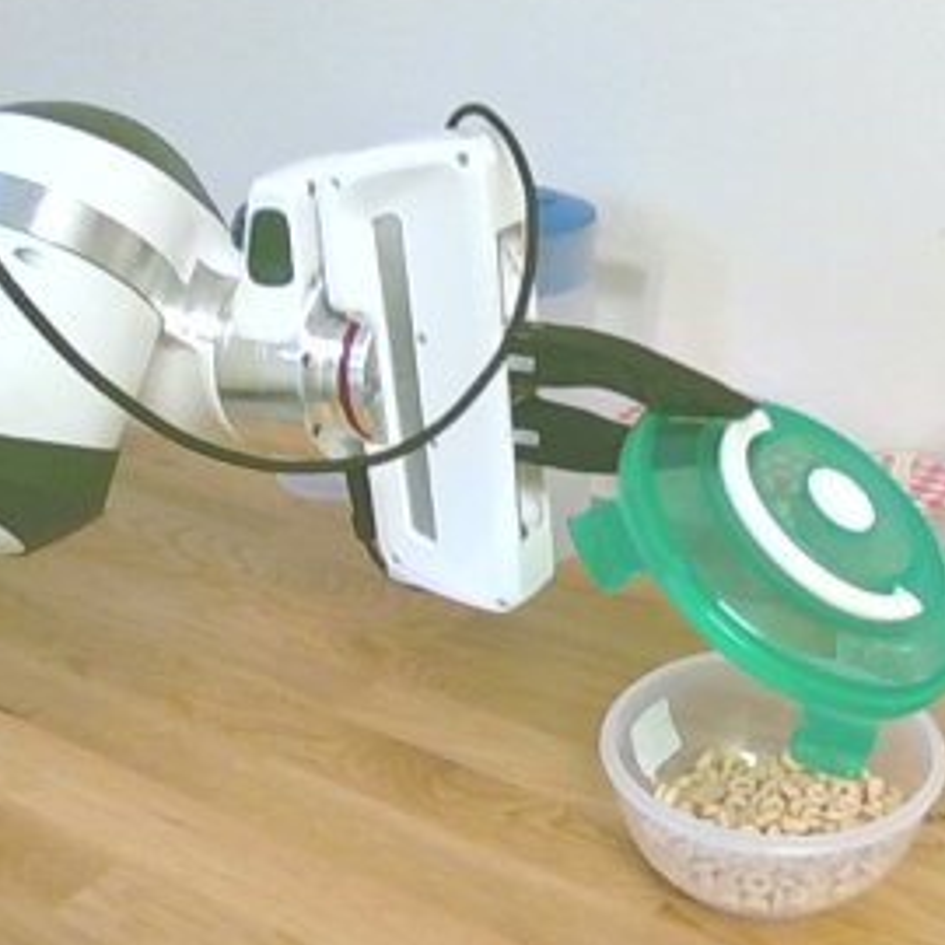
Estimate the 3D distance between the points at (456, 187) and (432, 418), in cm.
10.0
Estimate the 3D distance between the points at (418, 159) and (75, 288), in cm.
13.8
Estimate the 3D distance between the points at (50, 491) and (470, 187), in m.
0.194
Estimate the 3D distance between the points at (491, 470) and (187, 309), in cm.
14.4
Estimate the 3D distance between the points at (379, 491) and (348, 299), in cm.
8.9
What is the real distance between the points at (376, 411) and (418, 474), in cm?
3.3
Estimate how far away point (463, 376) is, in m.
0.553
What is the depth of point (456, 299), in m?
0.536
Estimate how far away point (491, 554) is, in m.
0.594
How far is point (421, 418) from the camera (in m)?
0.574
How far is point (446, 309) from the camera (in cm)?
54.1
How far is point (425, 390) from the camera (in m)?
0.565
